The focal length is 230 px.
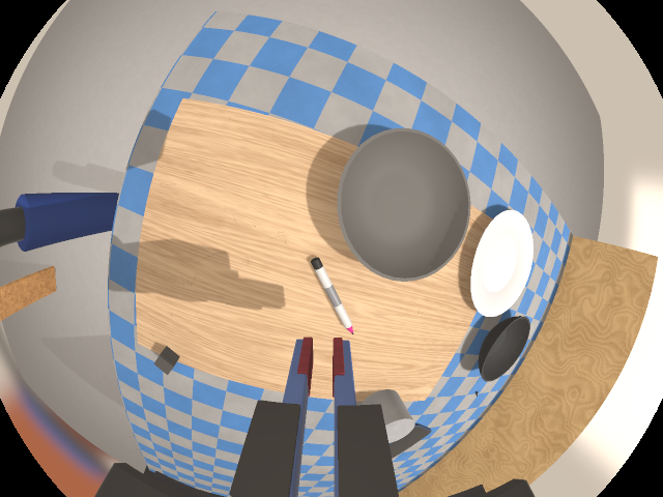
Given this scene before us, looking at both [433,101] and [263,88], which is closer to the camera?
[263,88]

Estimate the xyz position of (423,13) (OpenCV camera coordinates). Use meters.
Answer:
(0.687, -1.757, 0.930)

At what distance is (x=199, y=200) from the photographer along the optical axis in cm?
17.5

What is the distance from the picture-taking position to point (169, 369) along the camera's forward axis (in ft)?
0.581

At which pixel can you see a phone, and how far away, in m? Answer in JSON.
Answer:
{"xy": [409, 439], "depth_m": 0.286}

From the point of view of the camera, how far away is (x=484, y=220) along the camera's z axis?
22.9 cm

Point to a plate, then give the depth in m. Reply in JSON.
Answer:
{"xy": [501, 263], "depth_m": 0.242}

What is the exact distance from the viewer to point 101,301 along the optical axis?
94.1cm

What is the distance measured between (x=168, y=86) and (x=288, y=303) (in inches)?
10.17

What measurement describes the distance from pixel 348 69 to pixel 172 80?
0.182m

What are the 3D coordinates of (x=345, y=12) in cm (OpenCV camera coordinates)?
(8.9, -149.9, 87.6)

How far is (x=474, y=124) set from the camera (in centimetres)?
20.7

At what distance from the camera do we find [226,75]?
6.14 inches

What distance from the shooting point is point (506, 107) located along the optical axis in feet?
3.843

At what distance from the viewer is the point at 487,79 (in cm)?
110.4

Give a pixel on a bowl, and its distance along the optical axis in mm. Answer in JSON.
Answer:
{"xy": [403, 204], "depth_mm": 203}

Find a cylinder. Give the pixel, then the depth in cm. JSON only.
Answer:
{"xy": [393, 413], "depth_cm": 20.8}

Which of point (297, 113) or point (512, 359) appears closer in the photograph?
point (297, 113)

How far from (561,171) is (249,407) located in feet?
9.913

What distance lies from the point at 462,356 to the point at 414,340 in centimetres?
11.1

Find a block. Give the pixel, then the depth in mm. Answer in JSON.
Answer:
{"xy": [167, 360], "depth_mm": 177}

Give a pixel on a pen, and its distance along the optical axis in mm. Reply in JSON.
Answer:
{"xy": [332, 293], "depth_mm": 202}

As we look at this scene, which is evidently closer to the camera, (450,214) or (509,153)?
(450,214)
